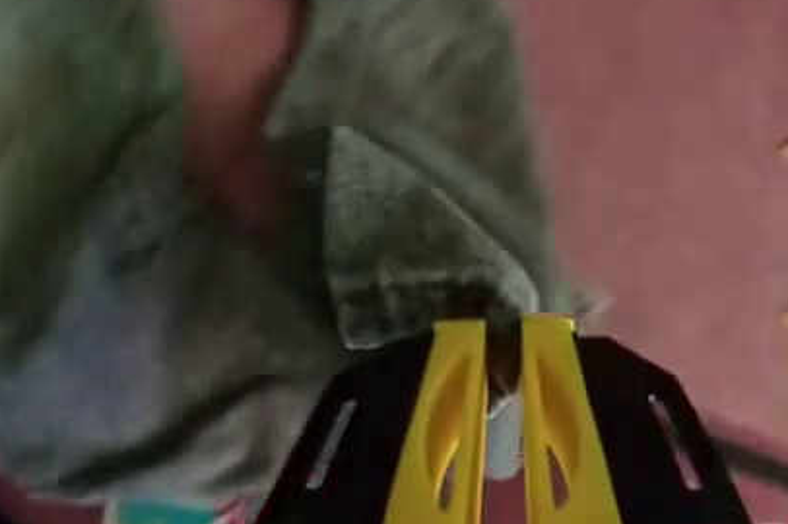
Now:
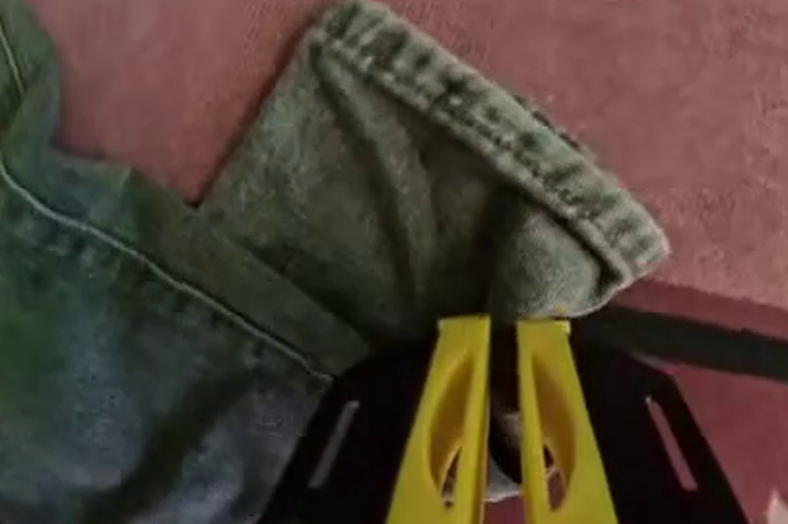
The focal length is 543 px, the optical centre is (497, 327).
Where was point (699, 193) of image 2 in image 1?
[598, 305]
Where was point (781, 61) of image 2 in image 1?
[668, 227]
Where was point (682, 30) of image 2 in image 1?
[608, 196]
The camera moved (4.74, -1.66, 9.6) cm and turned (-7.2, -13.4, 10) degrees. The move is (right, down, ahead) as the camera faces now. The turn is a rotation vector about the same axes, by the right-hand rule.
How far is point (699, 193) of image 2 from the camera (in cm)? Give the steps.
Same point in image 1: (598, 305)
Lens distortion: too large to triangulate
Depth: about 20.3 cm
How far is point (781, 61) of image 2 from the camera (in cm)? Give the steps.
Same point in image 1: (668, 227)
Lens distortion: too large to triangulate
Depth: about 19.6 cm
